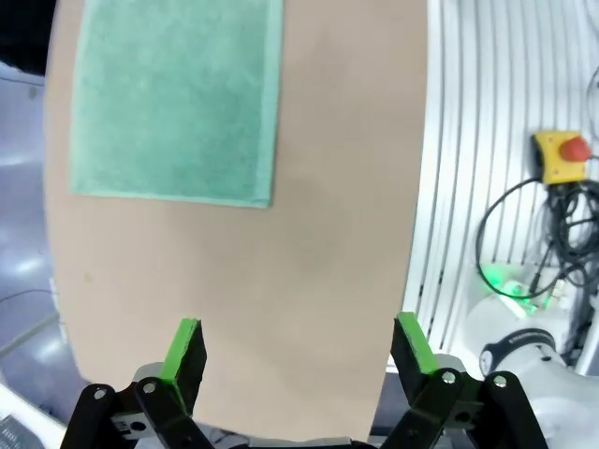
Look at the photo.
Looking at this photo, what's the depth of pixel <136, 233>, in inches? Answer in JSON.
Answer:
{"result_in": 18.1}
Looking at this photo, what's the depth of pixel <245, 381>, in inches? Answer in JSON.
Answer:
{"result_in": 19.3}
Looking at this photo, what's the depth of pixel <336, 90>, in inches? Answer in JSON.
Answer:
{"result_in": 14.3}
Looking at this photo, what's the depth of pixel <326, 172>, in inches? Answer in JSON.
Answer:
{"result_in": 15.4}
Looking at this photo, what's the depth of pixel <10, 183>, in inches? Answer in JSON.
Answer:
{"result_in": 63.8}
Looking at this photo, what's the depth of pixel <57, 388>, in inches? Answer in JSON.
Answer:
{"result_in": 79.0}
